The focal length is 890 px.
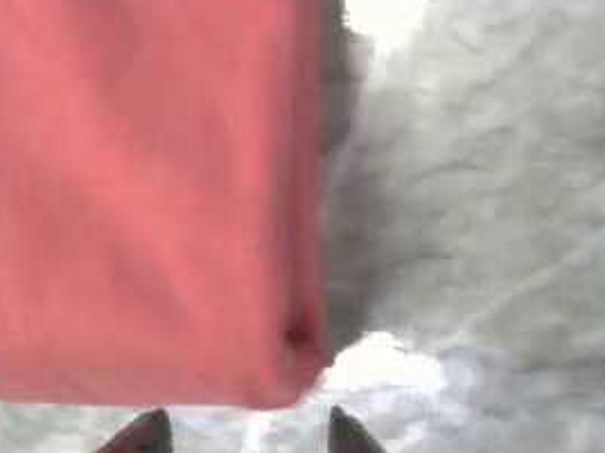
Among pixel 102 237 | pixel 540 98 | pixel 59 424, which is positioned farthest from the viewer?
pixel 59 424

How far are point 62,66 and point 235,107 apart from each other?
1.80 inches

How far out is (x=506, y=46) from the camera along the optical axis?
0.19 meters

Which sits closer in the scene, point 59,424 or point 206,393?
point 206,393

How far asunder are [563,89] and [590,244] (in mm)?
33

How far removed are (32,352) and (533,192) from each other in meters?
0.13

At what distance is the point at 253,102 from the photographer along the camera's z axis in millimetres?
202

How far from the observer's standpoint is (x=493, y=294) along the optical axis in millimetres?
201

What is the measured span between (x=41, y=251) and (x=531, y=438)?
0.13 metres

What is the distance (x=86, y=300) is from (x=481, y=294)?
0.312 feet

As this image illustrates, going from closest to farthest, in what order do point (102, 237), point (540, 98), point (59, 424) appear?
point (540, 98), point (102, 237), point (59, 424)

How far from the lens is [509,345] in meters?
0.20

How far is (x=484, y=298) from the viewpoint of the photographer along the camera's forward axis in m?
0.20

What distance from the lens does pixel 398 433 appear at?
213 mm

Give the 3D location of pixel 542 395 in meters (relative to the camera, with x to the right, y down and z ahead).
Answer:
(0.055, 0.039, 0.201)

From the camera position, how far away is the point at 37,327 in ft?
0.73

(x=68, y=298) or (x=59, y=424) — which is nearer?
(x=68, y=298)

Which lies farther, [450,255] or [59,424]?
[59,424]

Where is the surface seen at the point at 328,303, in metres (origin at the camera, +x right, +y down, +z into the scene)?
(0.006, 0.019, 0.214)

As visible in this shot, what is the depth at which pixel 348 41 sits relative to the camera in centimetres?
20.4

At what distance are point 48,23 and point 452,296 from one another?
11.5 centimetres

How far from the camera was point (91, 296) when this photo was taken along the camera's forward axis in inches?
8.51

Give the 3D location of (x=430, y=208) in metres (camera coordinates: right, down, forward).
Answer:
(0.029, -0.004, 0.203)
